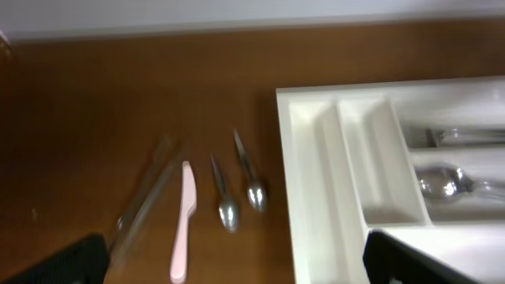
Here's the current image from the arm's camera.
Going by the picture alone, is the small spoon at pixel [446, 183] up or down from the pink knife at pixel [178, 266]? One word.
up
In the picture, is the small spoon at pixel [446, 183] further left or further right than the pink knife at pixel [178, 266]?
right
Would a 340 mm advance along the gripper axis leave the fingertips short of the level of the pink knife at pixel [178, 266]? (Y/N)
N
